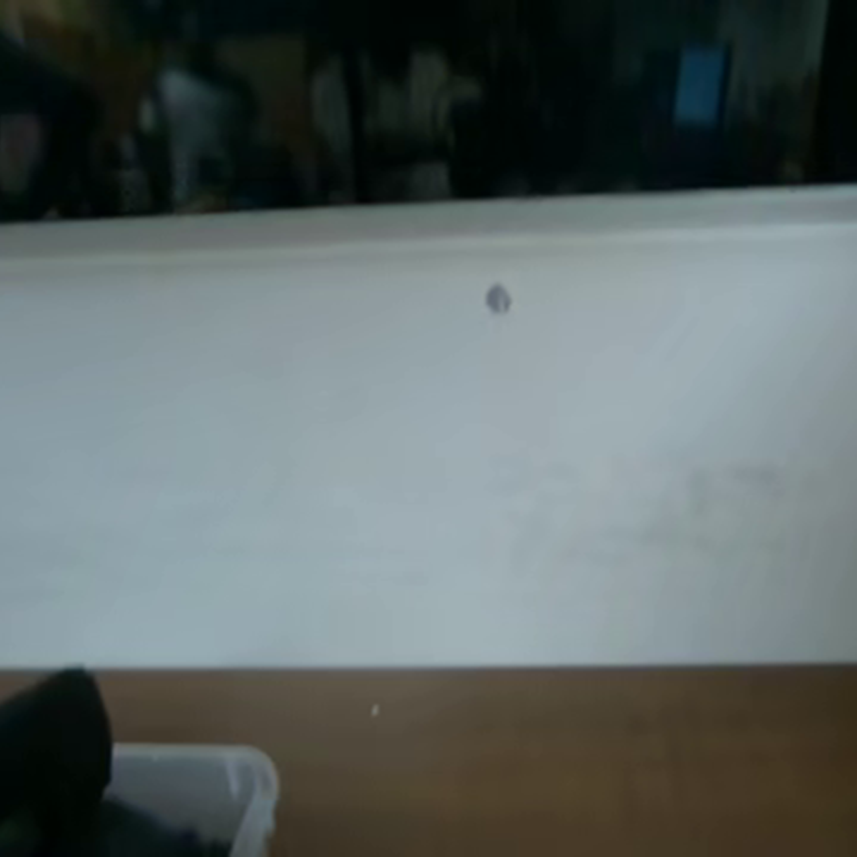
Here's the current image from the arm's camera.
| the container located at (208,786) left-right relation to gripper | left |
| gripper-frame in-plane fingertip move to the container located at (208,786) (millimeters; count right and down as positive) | [-152, 295] |
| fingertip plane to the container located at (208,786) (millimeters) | 237 |
